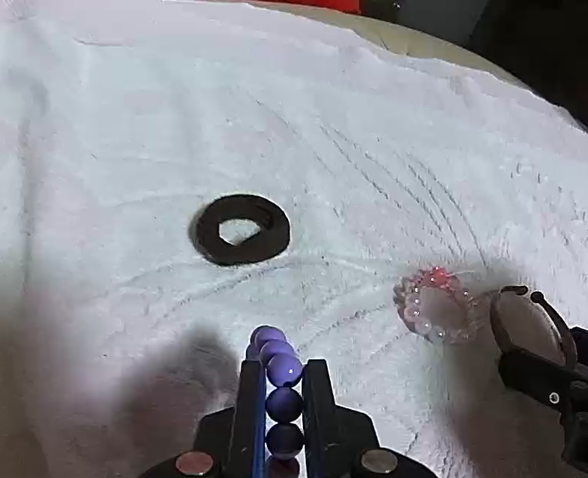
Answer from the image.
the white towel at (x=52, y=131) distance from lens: 0.247 m
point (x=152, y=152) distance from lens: 0.252 m
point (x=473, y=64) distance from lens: 0.591 m
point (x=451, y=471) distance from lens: 0.163 m
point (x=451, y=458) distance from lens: 0.167 m
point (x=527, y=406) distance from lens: 0.193 m
